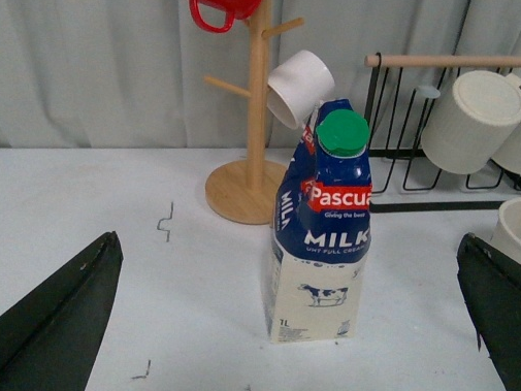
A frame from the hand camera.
how far r the fingers from the cup located at <482, 109>
(in centimetres) Answer in a sentence.
Answer:
It's 39.6 centimeters.
